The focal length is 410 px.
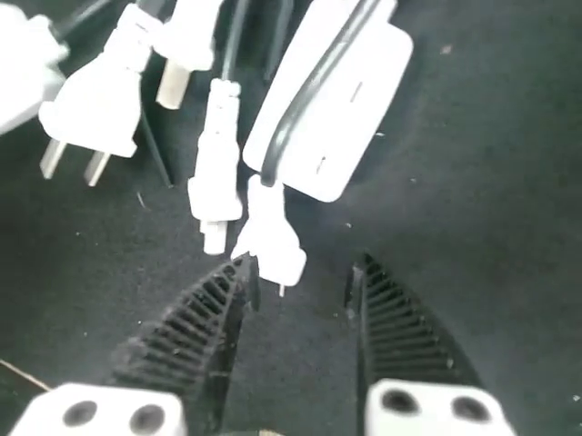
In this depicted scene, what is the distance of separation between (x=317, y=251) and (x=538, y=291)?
8.4cm

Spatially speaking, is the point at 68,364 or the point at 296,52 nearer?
the point at 296,52

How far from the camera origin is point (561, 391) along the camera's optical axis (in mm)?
174

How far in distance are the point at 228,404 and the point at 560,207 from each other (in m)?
0.152

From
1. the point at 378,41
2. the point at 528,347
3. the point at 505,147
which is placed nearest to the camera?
the point at 378,41

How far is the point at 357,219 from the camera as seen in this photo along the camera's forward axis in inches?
5.71

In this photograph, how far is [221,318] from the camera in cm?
10.2

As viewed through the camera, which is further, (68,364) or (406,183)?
(68,364)

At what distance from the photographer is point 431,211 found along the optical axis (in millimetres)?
143

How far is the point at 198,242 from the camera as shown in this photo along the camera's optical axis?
0.150 metres

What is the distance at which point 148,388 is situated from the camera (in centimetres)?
8.1

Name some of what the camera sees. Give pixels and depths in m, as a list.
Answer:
- small white two-prong plug (270,242): 0.127 m

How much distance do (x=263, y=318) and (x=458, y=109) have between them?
103 millimetres

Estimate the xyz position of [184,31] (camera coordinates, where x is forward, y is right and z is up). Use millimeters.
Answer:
(104, -26, 45)

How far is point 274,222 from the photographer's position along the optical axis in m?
0.126

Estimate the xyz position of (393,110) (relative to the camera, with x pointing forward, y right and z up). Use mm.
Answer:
(130, 34, 32)

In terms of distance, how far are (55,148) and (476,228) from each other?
0.143 meters

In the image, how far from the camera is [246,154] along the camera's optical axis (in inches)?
4.60
